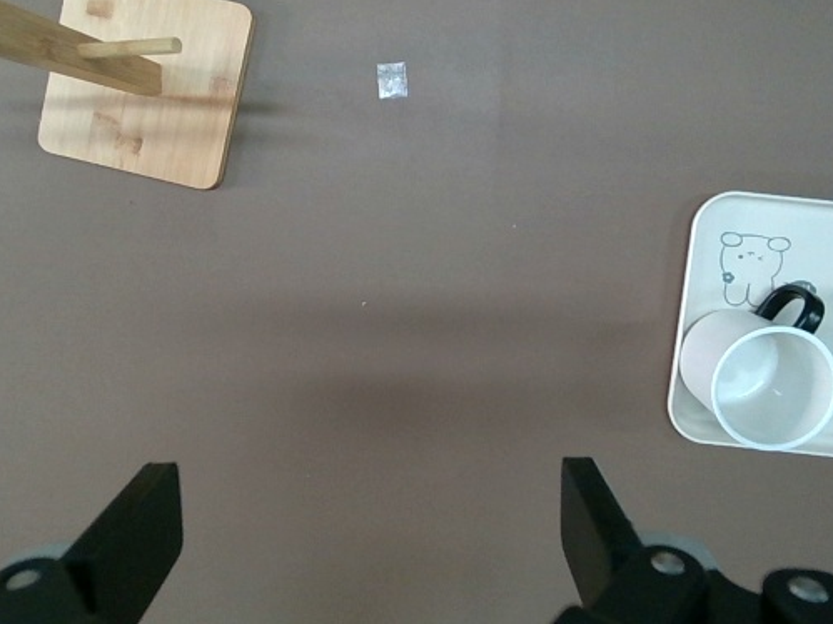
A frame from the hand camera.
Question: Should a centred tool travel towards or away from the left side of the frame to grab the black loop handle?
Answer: away from

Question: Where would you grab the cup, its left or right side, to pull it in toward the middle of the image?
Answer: left

